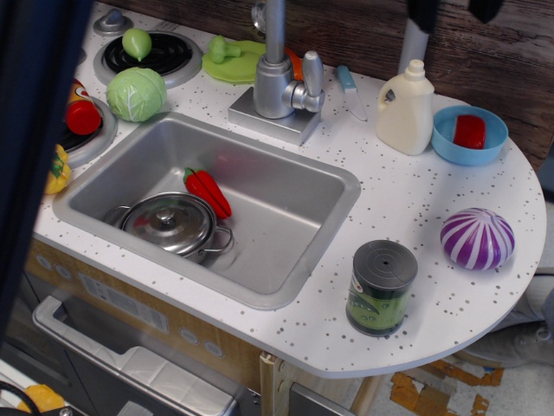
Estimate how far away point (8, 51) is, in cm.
15.2
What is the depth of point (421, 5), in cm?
39.8
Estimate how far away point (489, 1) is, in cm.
41.8
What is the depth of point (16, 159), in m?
0.162
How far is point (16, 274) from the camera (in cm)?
18.4
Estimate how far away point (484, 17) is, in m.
0.429
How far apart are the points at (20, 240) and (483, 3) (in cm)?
39.6
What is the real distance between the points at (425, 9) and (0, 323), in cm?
35.5
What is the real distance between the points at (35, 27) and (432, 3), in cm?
32.8
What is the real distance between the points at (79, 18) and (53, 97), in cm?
2.5
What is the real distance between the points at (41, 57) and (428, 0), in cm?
32.2
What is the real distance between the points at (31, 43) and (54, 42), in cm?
0.7
